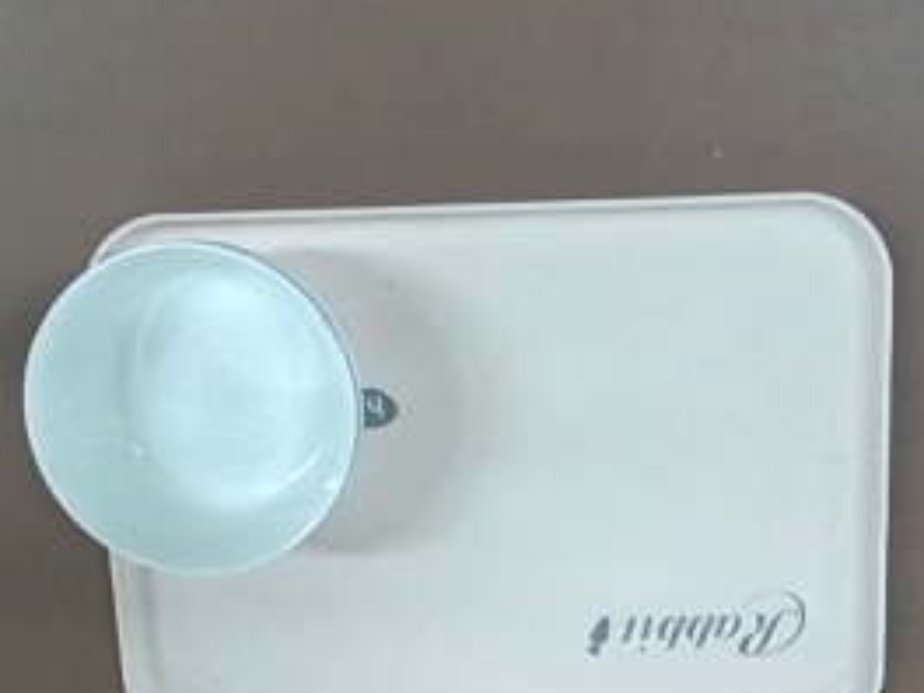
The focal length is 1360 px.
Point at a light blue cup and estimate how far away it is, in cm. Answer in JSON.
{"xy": [194, 383], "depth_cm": 52.1}
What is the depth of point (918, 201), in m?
0.507
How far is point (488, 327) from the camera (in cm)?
52.6
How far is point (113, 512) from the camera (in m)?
0.498
